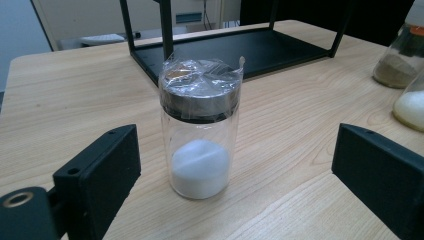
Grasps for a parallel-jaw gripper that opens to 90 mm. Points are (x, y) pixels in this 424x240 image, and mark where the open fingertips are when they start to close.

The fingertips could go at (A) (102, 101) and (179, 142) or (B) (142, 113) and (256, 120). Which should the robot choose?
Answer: B

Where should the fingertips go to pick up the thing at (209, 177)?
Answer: [[147, 105], [254, 108]]

